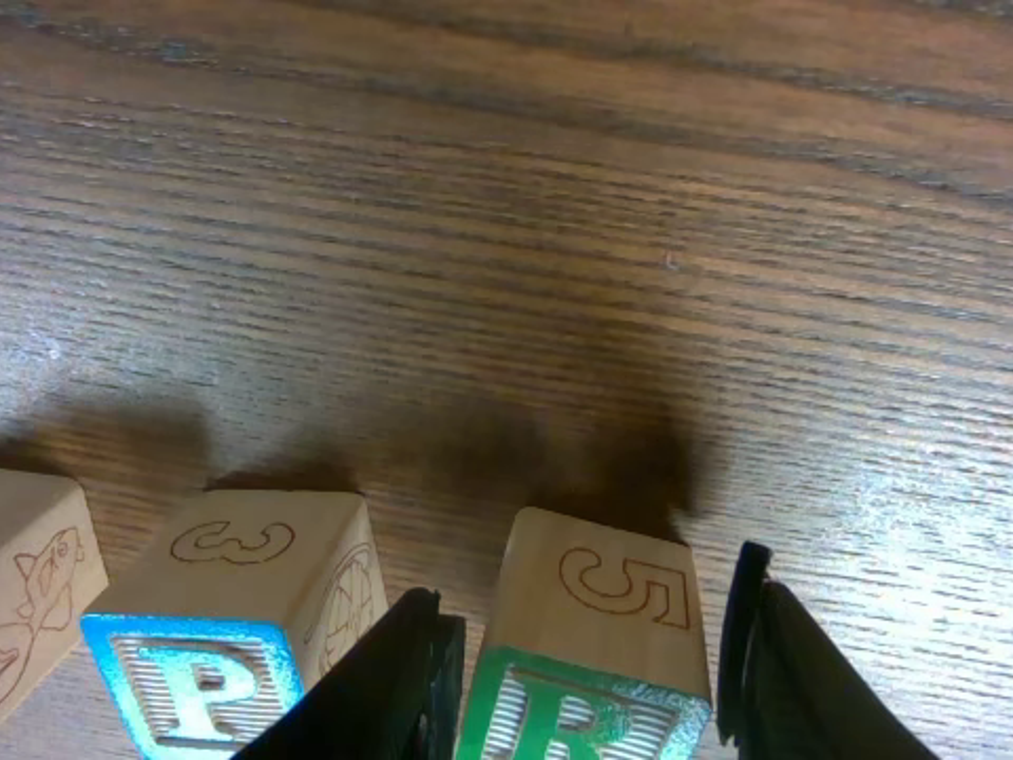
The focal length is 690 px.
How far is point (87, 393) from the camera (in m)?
0.113
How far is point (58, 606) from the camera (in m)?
0.117
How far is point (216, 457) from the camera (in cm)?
11.6
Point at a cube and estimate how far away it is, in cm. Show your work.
Position in the image: (591, 689)
Edges: (489, 631), (708, 686)
Size in pixels = sqrt((708 - 489)^2 + (686 - 631)^2) = 226 px
True size: about 2.8 cm
Depth = focal length * true size / size in pixels = 690 * 2.8 / 226 = 8.5 cm
